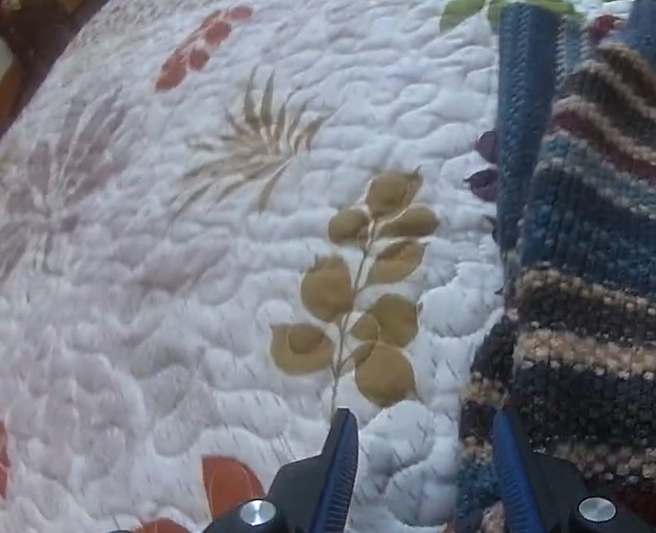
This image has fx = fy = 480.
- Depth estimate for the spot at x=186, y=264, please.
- About 216 millimetres from the camera.
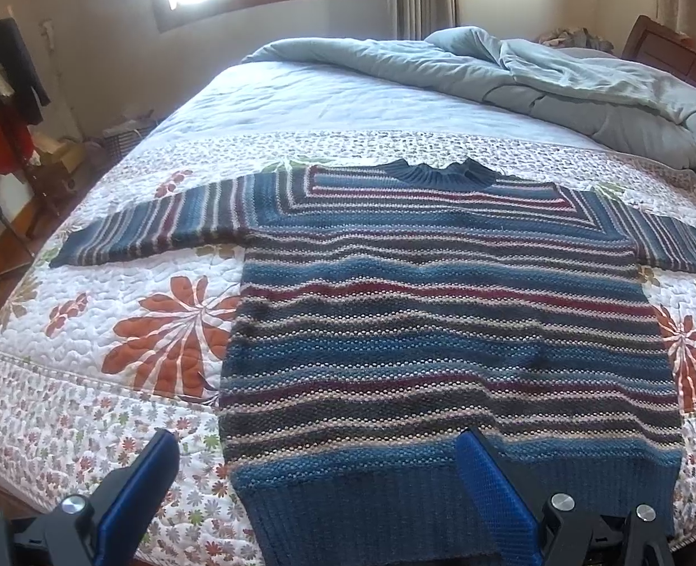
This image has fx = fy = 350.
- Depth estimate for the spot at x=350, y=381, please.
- About 272 millimetres from the camera.
